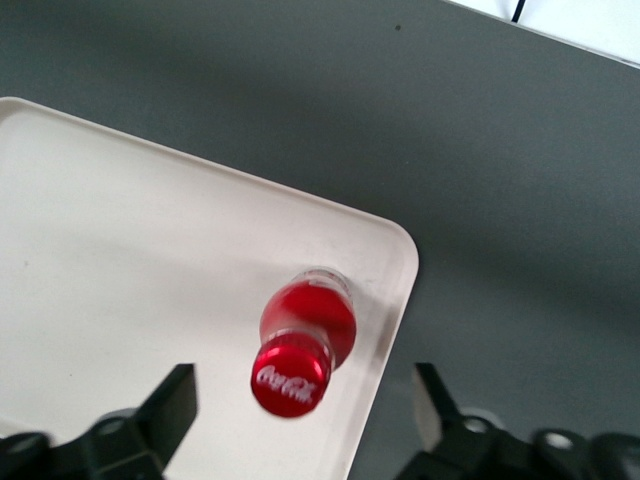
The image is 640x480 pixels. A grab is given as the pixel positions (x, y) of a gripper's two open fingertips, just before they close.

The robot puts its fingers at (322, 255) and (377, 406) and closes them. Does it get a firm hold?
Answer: No

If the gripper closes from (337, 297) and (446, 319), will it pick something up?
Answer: No

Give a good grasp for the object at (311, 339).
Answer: [[241, 344], [349, 371]]

